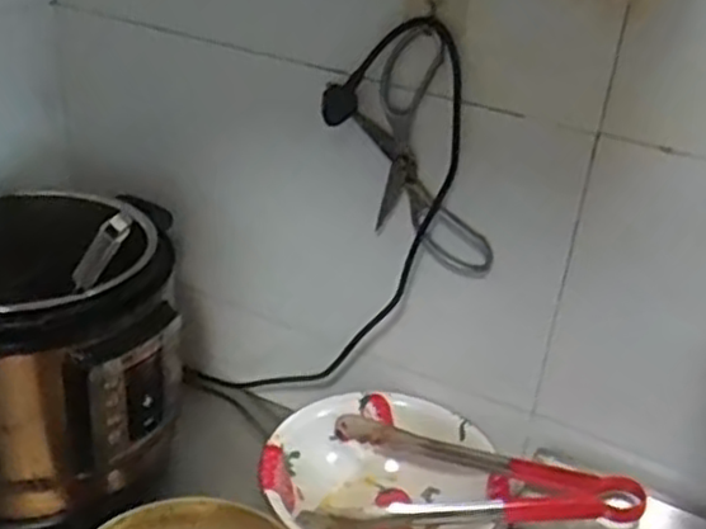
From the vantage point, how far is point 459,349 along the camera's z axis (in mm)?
850

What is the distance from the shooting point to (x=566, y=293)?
2.595 ft

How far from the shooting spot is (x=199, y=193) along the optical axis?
0.91 meters

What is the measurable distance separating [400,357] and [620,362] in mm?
218

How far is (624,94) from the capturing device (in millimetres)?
660

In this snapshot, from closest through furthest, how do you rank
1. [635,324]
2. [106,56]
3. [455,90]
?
[455,90] < [635,324] < [106,56]

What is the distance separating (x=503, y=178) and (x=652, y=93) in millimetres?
150

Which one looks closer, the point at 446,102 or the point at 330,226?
the point at 446,102

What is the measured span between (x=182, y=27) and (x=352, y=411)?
16.34 inches

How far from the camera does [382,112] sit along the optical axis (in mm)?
756

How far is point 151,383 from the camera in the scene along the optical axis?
0.77 metres

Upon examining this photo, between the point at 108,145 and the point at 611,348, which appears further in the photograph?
the point at 108,145

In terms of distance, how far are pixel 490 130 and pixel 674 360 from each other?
28.2 cm

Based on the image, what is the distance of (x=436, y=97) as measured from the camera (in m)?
0.73

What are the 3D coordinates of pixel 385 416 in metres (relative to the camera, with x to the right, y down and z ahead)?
(0.033, 0.157, 0.881)

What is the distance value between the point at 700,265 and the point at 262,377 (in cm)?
48.1

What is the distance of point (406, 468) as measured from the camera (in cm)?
86.6

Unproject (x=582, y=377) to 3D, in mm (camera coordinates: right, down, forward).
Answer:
(217, 107, 810)

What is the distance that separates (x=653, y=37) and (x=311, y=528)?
489mm

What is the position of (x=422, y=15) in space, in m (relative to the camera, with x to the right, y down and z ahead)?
(0.057, -0.205, 0.708)

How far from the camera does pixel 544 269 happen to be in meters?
0.78

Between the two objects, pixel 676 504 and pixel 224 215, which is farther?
pixel 224 215

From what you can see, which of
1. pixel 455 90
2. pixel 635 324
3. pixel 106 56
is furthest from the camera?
pixel 106 56
